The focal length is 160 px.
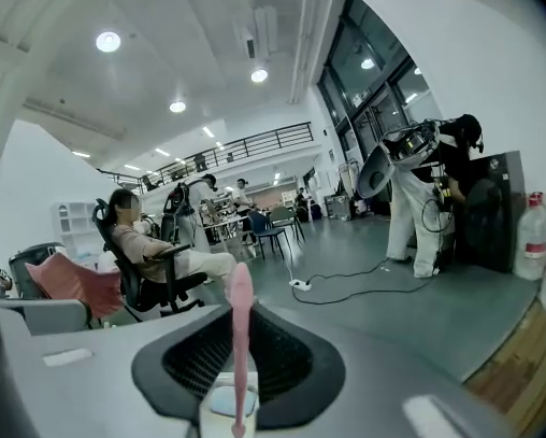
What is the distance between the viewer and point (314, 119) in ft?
17.34

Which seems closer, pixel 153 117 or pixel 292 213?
pixel 292 213

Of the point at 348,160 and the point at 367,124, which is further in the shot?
the point at 348,160

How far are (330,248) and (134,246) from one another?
242.9 centimetres

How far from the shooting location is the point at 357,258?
185.9 cm

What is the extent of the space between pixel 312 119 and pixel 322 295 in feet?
19.50

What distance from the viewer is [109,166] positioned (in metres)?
5.46

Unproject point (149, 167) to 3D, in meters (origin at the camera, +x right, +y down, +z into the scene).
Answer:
(-6.416, -2.860, 6.951)

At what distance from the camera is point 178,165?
244.92 inches

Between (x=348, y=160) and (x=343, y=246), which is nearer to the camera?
(x=343, y=246)

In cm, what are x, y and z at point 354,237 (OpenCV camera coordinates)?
(138.3, 29.8, 269.8)

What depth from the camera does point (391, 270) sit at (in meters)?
1.39

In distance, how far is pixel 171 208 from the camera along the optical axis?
177.0 cm

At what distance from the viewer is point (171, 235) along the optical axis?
1.67m

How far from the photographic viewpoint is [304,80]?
449.6 cm

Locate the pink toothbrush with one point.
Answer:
(240, 353)

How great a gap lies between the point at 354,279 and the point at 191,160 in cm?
689.0

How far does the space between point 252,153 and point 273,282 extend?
5.33 metres
